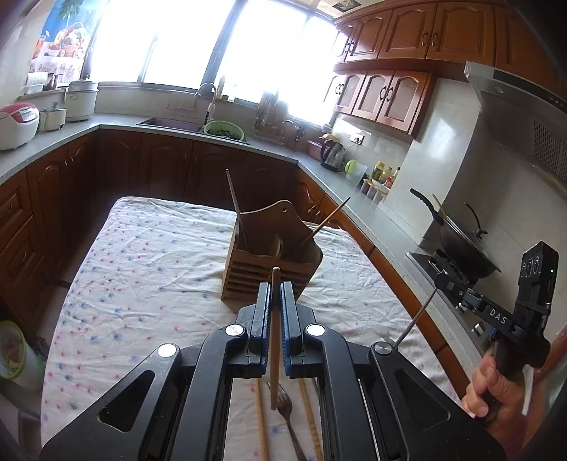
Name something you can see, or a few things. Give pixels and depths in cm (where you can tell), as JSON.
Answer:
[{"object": "stove", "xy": [420, 260], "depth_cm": 68.5}, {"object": "slatted wooden holder", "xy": [262, 262], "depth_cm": 33.8}, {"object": "flowered tablecloth", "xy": [149, 277], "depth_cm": 35.0}, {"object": "wooden chopstick", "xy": [274, 340]}, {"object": "fork", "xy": [288, 408], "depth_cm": 23.0}]

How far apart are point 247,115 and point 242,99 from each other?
0.706 ft

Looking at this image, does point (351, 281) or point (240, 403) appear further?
point (351, 281)

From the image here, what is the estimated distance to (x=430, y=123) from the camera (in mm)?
801

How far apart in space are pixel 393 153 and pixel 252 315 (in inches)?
62.71

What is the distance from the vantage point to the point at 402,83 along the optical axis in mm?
900

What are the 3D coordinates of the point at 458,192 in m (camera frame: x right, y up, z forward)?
(0.843, 0.185, 0.717)

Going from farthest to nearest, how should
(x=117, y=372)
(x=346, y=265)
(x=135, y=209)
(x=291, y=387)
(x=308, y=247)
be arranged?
1. (x=346, y=265)
2. (x=135, y=209)
3. (x=308, y=247)
4. (x=291, y=387)
5. (x=117, y=372)

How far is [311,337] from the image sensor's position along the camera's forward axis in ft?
0.244

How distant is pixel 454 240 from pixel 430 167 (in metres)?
0.437

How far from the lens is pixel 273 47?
4.965 ft

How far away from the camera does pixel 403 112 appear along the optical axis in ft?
3.036

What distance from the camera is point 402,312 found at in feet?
1.620

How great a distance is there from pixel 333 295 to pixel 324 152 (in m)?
1.327

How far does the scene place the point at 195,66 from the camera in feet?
4.823

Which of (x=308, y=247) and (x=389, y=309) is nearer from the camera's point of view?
(x=308, y=247)

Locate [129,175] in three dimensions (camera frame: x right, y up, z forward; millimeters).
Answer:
(-962, 387, 1206)

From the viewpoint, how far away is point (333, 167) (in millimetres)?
1583
